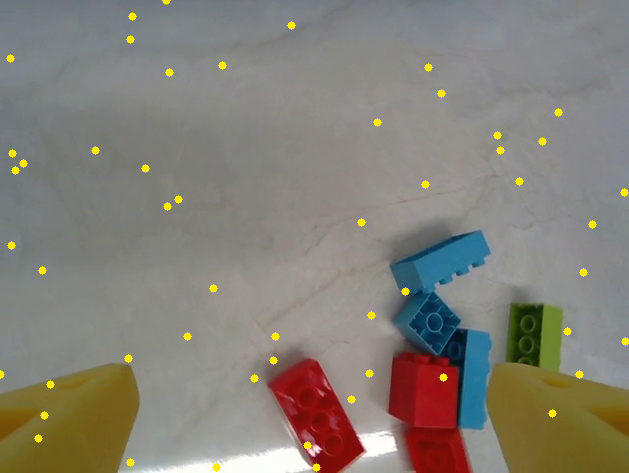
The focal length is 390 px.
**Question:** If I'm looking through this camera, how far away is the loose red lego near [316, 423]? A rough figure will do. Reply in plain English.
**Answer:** Estimated at 9 inches.

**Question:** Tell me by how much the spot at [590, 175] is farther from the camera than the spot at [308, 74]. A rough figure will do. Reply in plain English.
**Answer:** Just about 3 inches.

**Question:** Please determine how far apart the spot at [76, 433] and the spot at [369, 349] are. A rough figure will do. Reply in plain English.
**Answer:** roughly 9 inches

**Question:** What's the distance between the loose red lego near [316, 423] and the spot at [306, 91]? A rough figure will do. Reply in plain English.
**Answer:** They're about 9 inches apart.

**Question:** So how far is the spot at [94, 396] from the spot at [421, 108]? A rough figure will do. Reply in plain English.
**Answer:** Looks like 12 inches.

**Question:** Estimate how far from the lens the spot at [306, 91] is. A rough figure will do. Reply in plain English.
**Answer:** About 11 inches from the camera.

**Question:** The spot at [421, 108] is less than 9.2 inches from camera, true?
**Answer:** No

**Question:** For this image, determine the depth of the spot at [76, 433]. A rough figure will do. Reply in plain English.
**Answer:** The depth is 3 inches.

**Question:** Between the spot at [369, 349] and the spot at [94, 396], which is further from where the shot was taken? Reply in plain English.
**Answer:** The spot at [369, 349] is further away.

